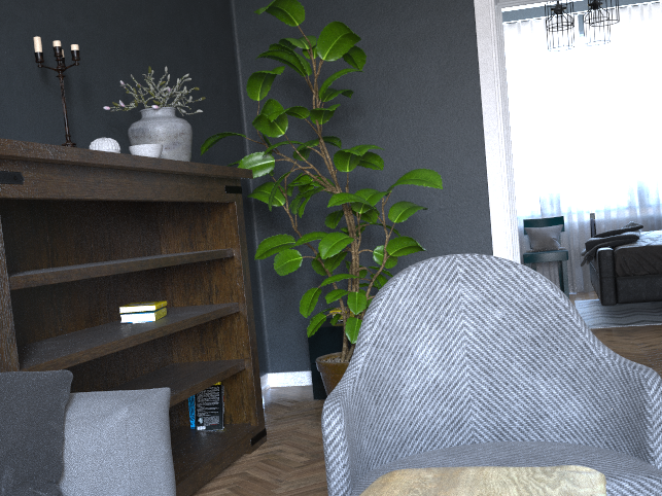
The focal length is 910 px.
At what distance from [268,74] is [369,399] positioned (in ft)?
8.36

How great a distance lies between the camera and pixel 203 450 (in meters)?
3.47

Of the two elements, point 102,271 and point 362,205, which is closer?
point 102,271

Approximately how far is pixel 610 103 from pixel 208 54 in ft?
17.9

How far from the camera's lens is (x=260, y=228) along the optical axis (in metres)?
5.32

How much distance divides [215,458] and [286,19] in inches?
77.7

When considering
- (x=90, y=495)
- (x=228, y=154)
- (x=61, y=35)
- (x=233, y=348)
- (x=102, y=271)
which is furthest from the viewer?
(x=228, y=154)

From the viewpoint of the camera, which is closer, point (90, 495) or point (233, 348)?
point (90, 495)

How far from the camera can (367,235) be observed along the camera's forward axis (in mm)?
5168

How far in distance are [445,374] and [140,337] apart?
1298mm

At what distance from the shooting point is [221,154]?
4.93 meters

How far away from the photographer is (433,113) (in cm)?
505

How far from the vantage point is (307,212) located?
17.2 ft

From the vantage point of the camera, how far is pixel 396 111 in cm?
510

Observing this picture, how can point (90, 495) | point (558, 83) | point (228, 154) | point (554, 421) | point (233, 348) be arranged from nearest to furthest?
point (90, 495) → point (554, 421) → point (233, 348) → point (228, 154) → point (558, 83)

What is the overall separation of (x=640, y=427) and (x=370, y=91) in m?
3.66

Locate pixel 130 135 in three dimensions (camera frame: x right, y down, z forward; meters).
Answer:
(-0.76, -0.42, 3.49)

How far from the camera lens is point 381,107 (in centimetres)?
512

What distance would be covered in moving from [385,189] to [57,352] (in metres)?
2.83

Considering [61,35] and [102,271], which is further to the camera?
[61,35]

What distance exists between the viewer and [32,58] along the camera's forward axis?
3204mm

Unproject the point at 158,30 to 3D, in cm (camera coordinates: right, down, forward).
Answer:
(-79, -99, 427)

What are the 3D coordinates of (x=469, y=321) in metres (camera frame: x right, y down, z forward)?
(0.30, 0.16, 1.96)
